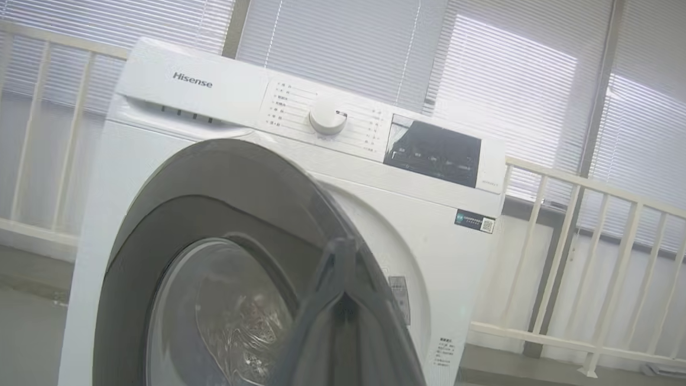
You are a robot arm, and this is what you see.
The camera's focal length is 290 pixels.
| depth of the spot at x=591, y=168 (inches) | 48 |
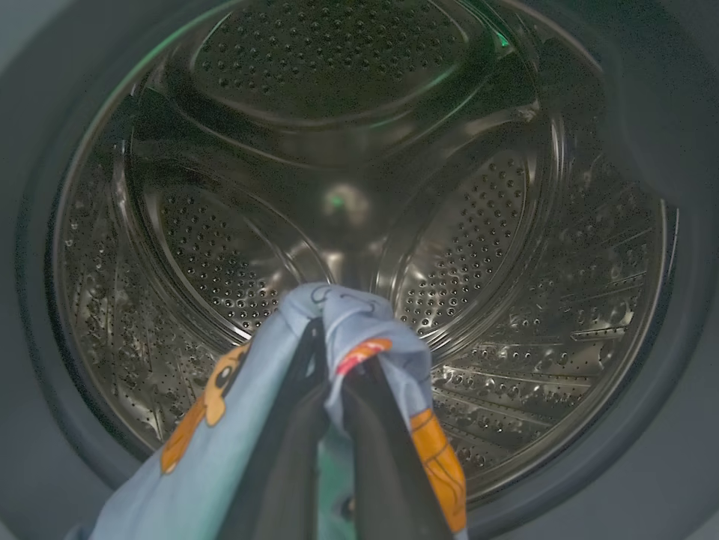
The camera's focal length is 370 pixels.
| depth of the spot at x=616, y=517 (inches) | 7 |
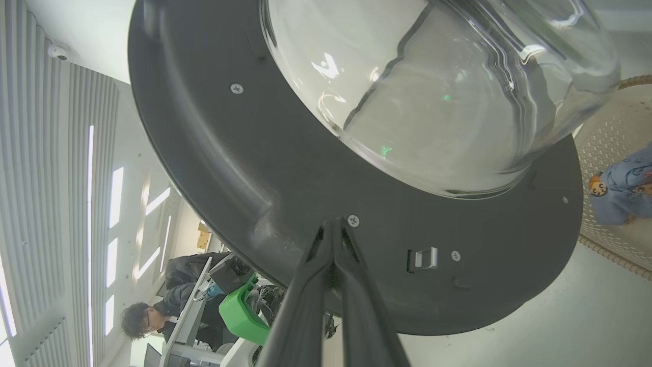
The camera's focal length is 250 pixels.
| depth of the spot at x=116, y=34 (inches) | 58 |
